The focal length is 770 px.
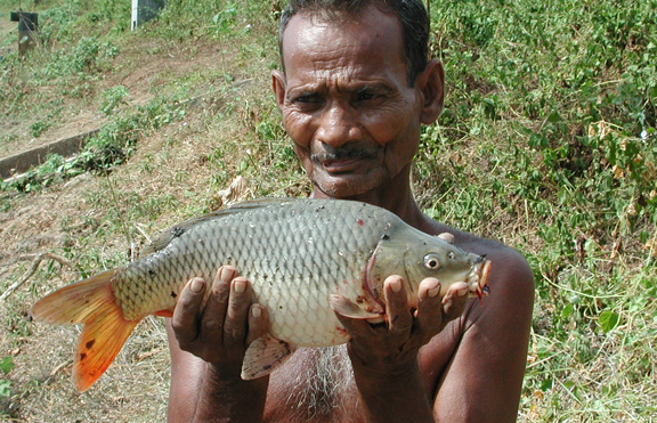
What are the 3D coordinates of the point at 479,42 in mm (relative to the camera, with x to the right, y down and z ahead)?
(1273, -1421, 6535)

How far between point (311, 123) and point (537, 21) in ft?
14.4

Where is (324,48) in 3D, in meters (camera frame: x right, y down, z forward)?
(-0.01, -0.45, 2.15)

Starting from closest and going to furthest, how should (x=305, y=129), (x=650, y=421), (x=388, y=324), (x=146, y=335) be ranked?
(x=388, y=324) < (x=305, y=129) < (x=650, y=421) < (x=146, y=335)

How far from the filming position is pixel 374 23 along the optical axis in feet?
7.12

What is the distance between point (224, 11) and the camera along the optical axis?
36.6 feet

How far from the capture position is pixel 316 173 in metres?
2.16

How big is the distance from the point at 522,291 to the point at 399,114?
0.61 m

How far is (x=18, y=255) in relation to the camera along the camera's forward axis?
723 centimetres

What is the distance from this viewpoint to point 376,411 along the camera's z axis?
1759mm

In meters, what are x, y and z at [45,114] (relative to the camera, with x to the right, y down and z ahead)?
(-4.54, -1.55, 12.42)

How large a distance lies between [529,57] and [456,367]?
13.5 ft

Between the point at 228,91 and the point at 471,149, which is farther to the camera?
the point at 228,91

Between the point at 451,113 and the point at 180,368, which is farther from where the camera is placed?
the point at 451,113

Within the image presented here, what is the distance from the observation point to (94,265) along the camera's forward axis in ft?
19.9

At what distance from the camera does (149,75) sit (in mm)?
12652

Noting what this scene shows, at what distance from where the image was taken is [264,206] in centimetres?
182

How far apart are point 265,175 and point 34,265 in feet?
6.27

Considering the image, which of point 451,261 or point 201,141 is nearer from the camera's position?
point 451,261

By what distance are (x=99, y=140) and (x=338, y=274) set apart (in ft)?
25.5

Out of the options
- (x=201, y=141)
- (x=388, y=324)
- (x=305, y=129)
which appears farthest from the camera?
(x=201, y=141)

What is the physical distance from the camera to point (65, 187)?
8.42 metres

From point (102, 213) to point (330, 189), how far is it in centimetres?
565
